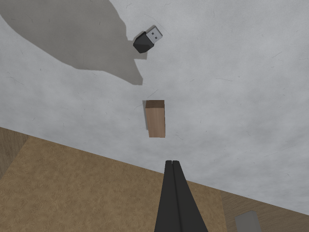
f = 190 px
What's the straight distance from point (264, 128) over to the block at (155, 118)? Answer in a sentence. My estimate is 16.4 cm.
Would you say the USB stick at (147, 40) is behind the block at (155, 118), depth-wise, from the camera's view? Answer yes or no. No
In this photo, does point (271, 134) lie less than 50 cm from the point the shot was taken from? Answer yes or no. Yes
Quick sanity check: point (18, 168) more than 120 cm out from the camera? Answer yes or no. No
